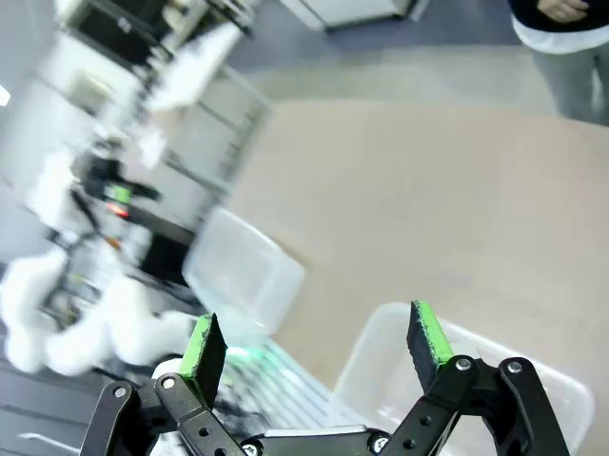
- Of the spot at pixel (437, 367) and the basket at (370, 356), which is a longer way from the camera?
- The basket at (370, 356).
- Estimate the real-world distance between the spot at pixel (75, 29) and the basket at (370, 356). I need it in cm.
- 534.6 cm.
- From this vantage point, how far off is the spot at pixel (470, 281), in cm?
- 48.4 cm.
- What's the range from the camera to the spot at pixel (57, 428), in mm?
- 2396 mm.
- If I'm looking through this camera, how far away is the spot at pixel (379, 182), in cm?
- 67.7 cm.
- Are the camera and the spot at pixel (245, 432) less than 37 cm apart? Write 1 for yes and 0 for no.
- 0
